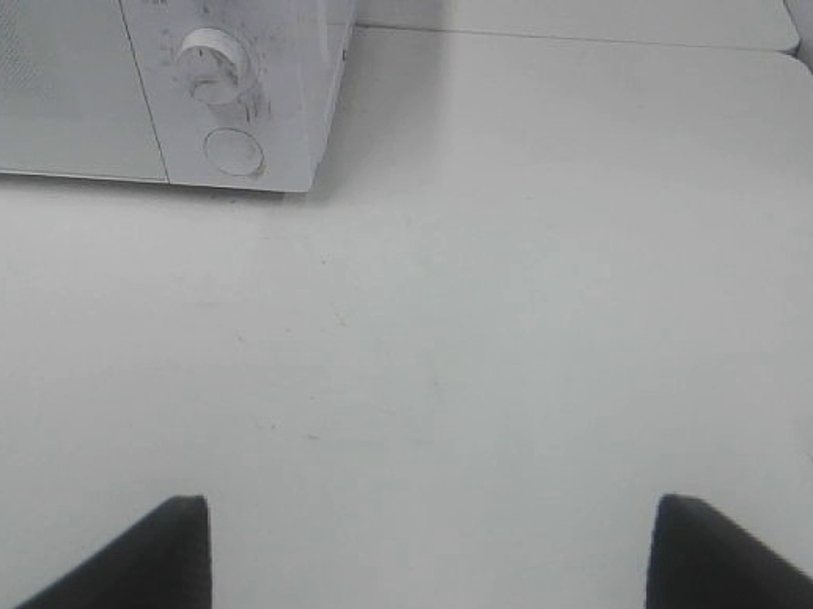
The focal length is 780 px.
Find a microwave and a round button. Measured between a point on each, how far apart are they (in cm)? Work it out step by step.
Microwave: pixel (198, 93), depth ≈ 44.5 cm
Round button: pixel (233, 150), depth ≈ 49.4 cm
Difference across the image ≈ 2.1 cm
Depth difference = 49.4 - 44.5 = 4.9 cm
Total distance = √(difference across the image² + depth difference²) = √(2.1² + 4.9²) = 5.3 cm
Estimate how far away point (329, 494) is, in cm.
39.4
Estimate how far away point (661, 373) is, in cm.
45.3
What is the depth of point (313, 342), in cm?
45.7
